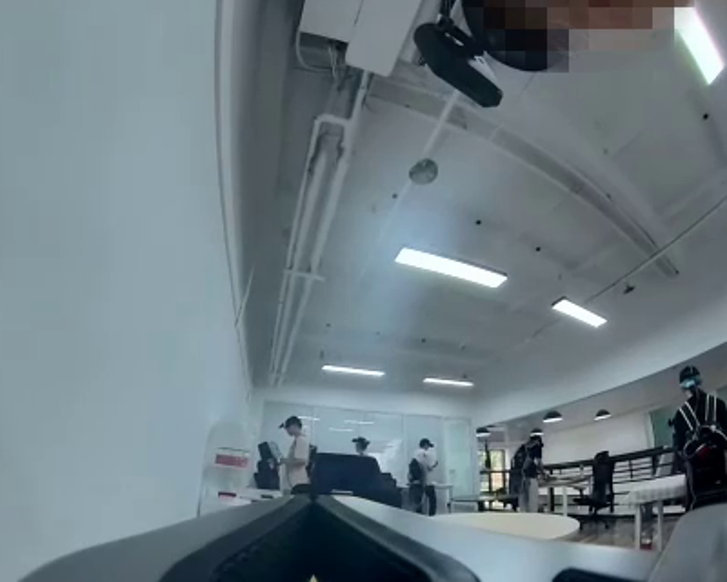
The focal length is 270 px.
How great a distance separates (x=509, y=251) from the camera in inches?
145.18

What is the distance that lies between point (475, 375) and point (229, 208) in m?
6.792

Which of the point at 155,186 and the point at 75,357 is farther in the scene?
the point at 155,186

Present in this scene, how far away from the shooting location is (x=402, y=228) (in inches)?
133.21

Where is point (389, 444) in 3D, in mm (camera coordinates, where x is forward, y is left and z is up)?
(5044, -630, -3110)

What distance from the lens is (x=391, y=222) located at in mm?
3309

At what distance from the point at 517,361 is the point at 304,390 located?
4.989 meters

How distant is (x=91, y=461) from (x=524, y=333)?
6618 millimetres

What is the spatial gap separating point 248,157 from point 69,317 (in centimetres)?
178.0

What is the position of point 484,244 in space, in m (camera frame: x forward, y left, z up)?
(3.595, -1.569, 0.639)

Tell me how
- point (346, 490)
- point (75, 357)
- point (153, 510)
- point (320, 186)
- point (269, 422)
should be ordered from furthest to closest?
point (269, 422)
point (320, 186)
point (346, 490)
point (153, 510)
point (75, 357)

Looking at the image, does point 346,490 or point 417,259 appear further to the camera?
point 417,259

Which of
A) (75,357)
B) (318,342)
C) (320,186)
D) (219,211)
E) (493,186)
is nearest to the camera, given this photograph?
(75,357)

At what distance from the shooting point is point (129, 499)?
1.245 ft

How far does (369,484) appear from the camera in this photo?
3.332ft

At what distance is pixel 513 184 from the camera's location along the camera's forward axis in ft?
9.271

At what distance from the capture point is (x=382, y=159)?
2628 mm

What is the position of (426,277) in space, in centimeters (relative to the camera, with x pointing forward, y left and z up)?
(413.2, -92.3, 21.4)

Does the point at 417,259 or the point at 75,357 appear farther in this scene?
the point at 417,259

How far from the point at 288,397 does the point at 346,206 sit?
3.794 metres

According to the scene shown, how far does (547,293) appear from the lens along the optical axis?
14.571 feet

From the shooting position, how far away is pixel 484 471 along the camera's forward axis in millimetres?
5051

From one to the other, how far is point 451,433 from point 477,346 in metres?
2.059
